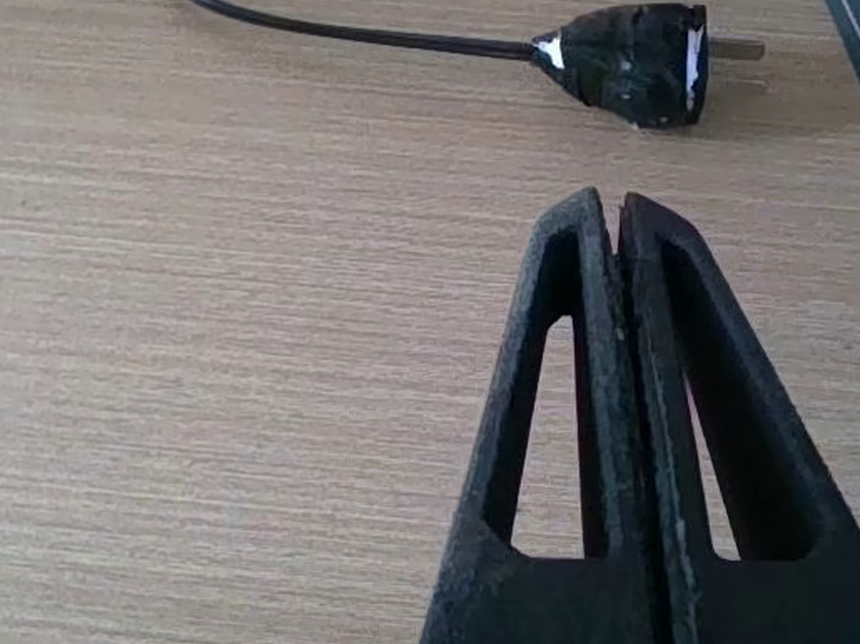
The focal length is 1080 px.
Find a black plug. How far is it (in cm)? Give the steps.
Pixel: (625, 55)
Edges: (647, 4), (647, 127)
Size in pixels = 127 − 4 = 123 px
Physical size ≈ 3.0 cm
Depth = focal length × physical size ÷ size in pixels = 1080 × 3.0 ÷ 123 = 26.3 cm
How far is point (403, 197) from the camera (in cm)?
26.0
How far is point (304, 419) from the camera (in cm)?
23.0
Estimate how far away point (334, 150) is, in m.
0.27
